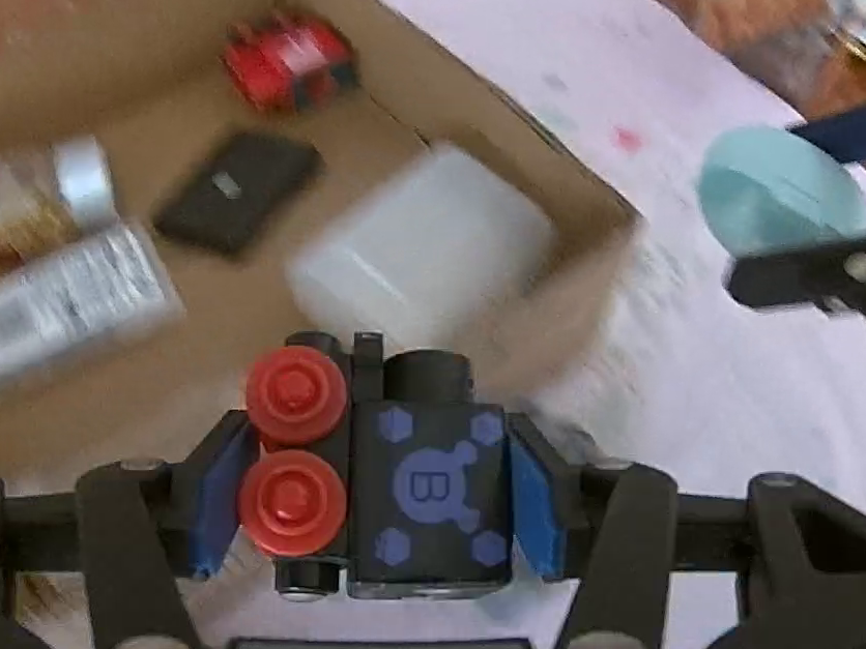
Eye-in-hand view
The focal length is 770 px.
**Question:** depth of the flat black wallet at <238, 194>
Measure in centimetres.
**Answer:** Estimated at 33.3 cm.

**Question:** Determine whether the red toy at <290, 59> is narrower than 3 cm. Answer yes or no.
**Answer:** no

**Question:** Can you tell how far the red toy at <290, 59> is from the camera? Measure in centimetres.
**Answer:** Depth: 36.3 cm.

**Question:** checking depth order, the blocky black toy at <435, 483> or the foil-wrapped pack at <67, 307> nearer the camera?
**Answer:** The blocky black toy is in front.

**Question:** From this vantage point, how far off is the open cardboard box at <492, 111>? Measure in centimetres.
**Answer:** Roughly 30.2 cm from the viewpoint.

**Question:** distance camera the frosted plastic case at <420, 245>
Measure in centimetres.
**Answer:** Roughly 27.5 cm from the viewpoint.

